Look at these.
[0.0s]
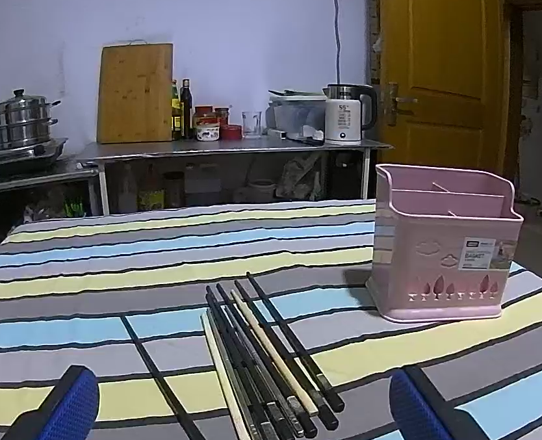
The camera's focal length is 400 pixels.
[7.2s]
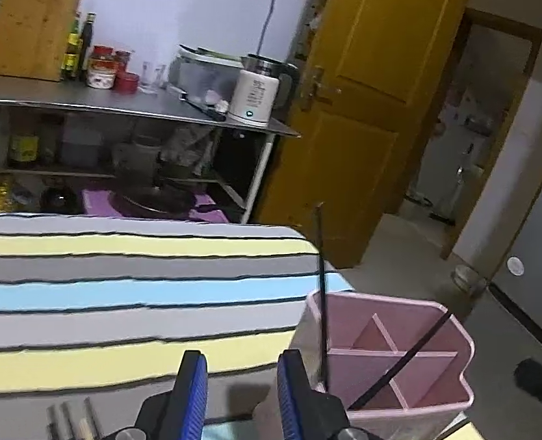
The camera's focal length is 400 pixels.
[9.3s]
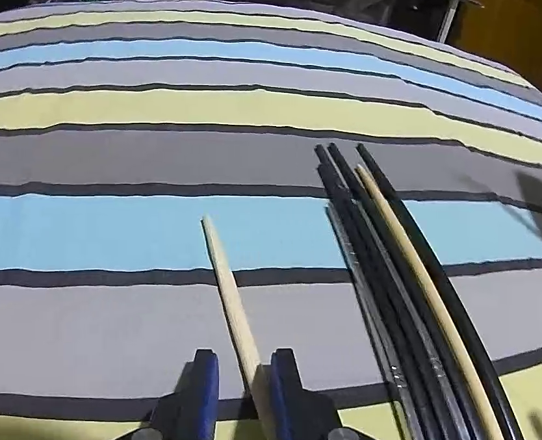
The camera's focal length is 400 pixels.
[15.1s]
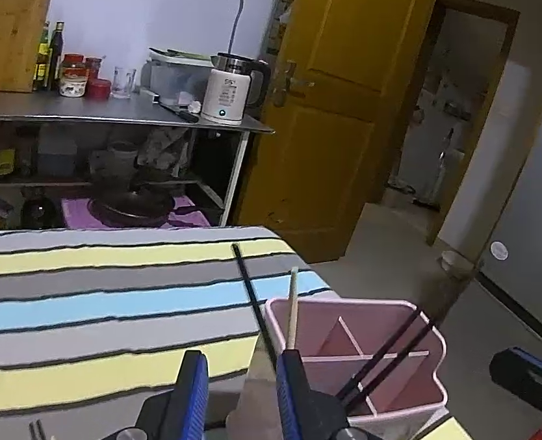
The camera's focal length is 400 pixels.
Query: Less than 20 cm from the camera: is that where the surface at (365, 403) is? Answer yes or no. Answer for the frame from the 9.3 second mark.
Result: Yes.
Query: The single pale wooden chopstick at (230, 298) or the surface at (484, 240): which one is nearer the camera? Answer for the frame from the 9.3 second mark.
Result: The single pale wooden chopstick at (230, 298).
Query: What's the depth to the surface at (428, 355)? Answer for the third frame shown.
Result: About 14 cm.
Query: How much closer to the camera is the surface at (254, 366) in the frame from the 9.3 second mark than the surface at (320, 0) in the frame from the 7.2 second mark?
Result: 136 cm.
